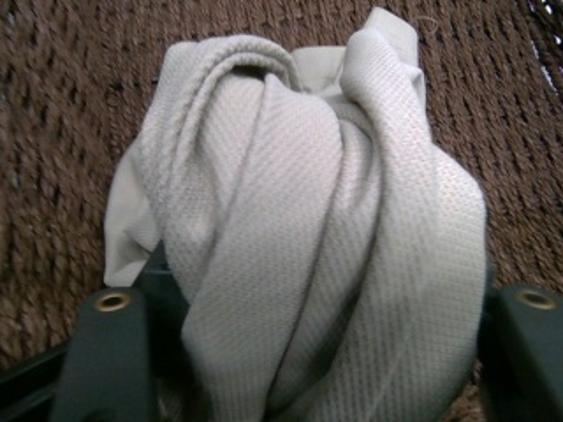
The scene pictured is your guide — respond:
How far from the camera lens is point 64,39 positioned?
5.78 inches

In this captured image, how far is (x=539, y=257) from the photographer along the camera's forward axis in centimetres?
19.9

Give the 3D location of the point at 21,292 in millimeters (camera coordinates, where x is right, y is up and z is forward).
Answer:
(-65, -20, 91)

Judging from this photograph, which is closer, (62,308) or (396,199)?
(396,199)

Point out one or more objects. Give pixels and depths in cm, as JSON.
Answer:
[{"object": "cloth", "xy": [310, 203], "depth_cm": 7.1}]

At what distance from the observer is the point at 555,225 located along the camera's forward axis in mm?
205

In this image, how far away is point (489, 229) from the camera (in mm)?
201

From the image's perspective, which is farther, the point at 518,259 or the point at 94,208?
the point at 518,259

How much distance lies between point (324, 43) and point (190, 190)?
17.9 cm

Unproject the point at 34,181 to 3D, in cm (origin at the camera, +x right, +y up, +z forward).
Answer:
(-7.1, 0.8, 10.6)

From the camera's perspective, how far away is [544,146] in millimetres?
216

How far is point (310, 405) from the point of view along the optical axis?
0.247 feet

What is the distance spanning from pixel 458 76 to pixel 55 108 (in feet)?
0.68

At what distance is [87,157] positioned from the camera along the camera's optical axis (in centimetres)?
15.0

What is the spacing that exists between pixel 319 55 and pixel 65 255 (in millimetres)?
157

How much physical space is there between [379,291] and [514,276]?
163mm

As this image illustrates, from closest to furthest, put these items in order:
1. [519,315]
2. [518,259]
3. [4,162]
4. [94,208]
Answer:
[519,315], [4,162], [94,208], [518,259]

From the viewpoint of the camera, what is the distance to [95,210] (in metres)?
0.15
